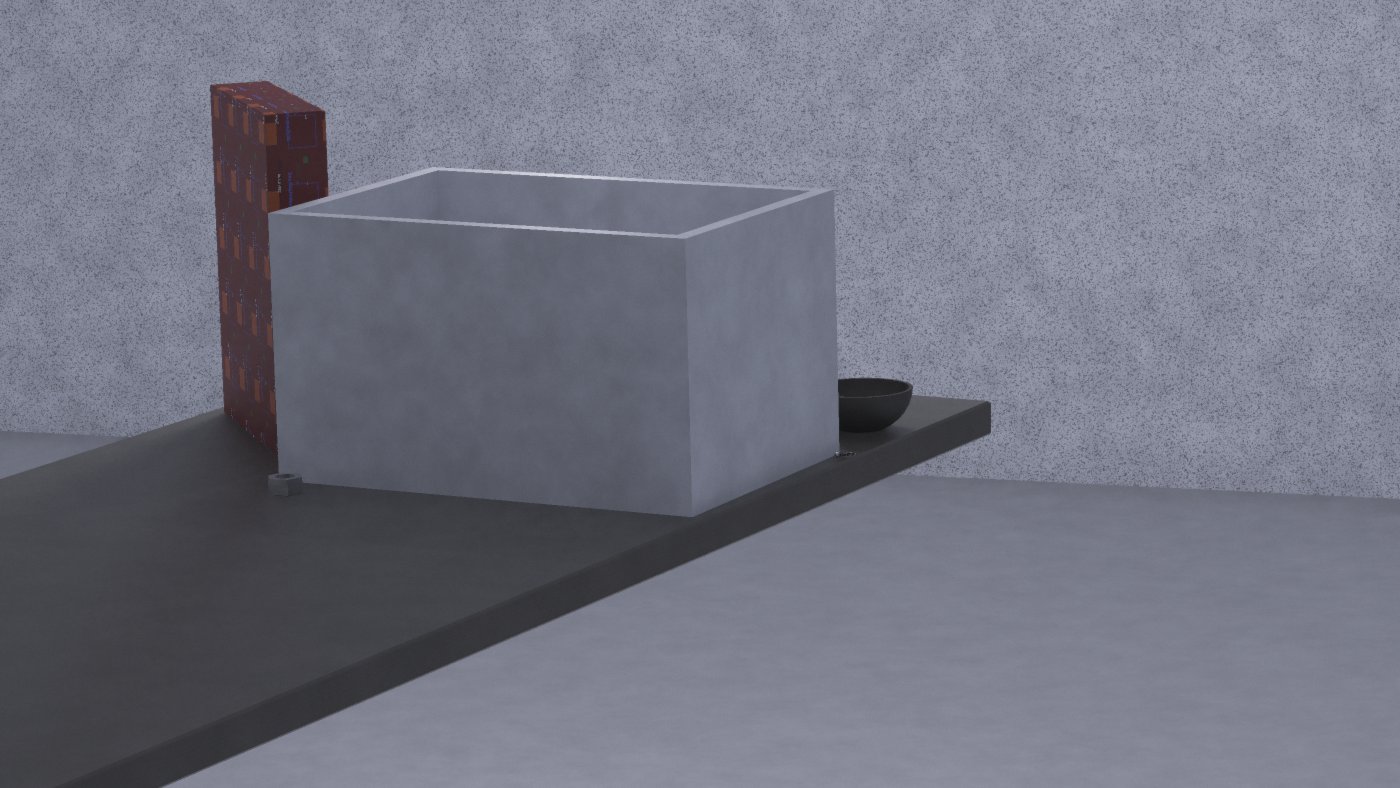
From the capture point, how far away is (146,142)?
787.9cm

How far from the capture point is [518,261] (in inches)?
159.88

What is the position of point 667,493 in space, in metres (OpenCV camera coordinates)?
(-0.025, 0.078, 4.036)

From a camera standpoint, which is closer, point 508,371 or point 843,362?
point 508,371

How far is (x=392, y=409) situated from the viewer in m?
4.141

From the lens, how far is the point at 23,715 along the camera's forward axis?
3.474 meters

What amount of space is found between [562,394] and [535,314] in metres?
0.066

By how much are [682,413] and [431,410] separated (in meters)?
0.227

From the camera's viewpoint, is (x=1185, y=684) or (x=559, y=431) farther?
(x=1185, y=684)

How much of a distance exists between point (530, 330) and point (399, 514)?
0.583 feet

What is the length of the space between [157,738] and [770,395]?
0.869 m

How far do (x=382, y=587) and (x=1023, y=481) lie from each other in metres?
3.748

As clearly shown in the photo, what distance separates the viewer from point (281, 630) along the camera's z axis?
12.121 feet

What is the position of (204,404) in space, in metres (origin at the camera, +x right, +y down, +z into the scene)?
(-0.760, 0.016, 7.931)

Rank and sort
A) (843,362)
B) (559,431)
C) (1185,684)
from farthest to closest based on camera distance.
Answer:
(843,362)
(1185,684)
(559,431)

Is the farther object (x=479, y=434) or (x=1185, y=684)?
(x=1185, y=684)

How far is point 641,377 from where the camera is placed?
402.8 centimetres

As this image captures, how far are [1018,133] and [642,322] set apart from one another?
3442 millimetres

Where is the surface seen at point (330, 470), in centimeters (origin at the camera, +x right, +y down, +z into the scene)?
(-29.9, 6.2, 417.9)

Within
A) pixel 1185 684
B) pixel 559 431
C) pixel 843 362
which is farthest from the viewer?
pixel 843 362

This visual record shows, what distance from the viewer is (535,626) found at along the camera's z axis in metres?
3.805

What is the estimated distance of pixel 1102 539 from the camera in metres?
7.115

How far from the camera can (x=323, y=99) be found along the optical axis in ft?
25.479
